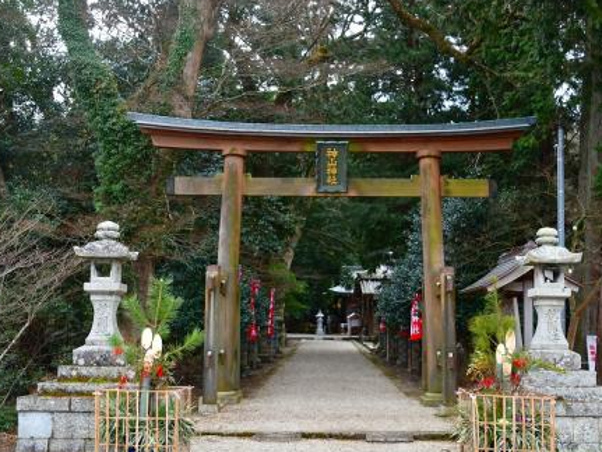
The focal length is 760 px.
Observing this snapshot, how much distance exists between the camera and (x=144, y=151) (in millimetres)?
15805

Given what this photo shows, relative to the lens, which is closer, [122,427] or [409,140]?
[122,427]

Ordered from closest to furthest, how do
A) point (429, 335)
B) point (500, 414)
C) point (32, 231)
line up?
point (500, 414)
point (429, 335)
point (32, 231)

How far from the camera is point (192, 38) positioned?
16.2 meters

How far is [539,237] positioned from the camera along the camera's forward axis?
8.91 metres

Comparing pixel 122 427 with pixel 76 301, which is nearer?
pixel 122 427

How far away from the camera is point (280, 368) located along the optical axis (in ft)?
66.6

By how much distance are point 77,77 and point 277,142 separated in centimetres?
505

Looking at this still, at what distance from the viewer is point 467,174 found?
19.0 m

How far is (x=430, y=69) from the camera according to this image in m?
20.6

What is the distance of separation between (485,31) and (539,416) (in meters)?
9.64

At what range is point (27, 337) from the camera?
16371 millimetres

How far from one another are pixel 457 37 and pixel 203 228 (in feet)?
26.8

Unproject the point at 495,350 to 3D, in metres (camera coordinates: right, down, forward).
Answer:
(2.14, 1.37, 8.24)

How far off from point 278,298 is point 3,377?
1246 cm

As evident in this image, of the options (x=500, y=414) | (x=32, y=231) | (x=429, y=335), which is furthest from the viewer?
(x=32, y=231)

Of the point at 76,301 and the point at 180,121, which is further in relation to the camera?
the point at 76,301

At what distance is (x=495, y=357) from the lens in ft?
25.9

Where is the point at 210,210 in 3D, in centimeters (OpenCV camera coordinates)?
(-198, -33, 1683)

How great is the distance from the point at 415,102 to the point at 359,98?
5.03 feet

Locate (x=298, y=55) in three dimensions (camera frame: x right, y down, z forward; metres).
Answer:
(-0.06, -4.44, 20.02)

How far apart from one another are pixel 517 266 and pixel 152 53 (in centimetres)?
998

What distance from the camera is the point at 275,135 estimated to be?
1320 cm
